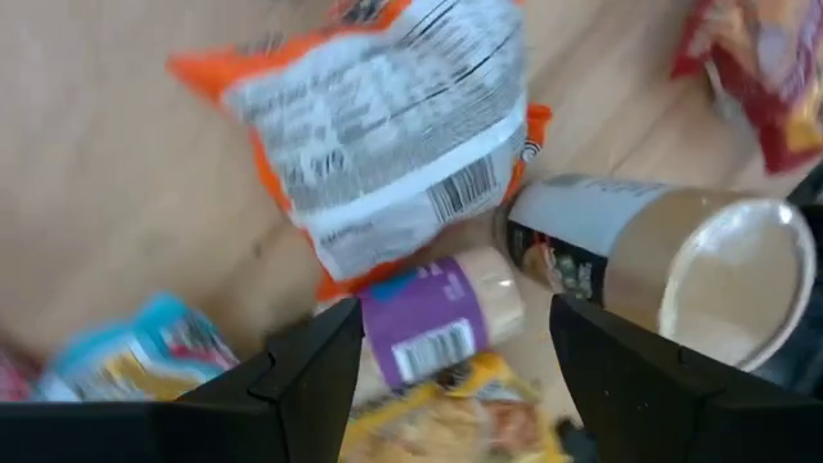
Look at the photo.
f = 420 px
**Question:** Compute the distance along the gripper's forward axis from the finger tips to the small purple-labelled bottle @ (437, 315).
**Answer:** 5.2 centimeters.

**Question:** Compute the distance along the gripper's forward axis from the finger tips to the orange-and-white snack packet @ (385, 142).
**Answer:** 4.9 centimeters.

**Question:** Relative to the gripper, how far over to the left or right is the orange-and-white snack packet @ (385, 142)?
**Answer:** Left: 2.1 centimeters.

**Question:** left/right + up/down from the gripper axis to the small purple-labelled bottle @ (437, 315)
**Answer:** Left: 0.1 centimeters, down: 3.3 centimeters.

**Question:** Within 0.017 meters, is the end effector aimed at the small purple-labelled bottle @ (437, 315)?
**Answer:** No.

